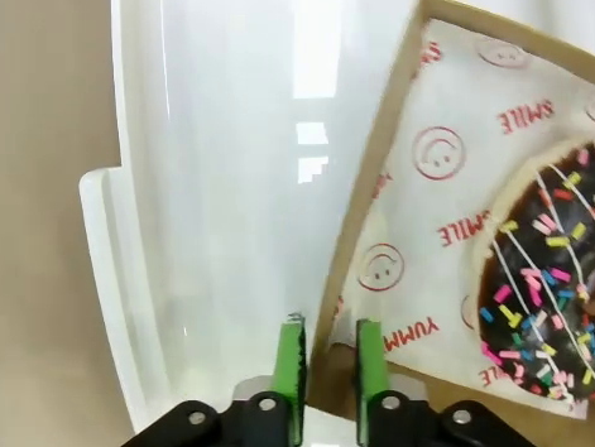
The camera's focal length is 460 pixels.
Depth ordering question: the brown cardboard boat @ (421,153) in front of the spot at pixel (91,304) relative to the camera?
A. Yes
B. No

A. Yes

